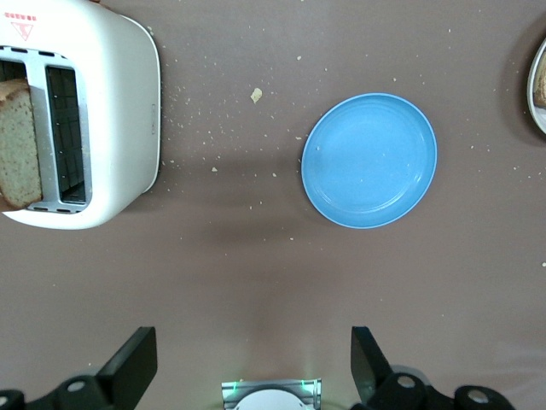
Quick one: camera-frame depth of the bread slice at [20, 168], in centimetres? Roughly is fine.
I'd say 29cm.

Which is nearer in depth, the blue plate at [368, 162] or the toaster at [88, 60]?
The nearer one is the toaster.

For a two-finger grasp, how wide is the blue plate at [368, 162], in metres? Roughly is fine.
Somewhere near 0.20m.

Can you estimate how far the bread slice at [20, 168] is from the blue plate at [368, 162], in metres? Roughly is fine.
Best guess: 0.42m.

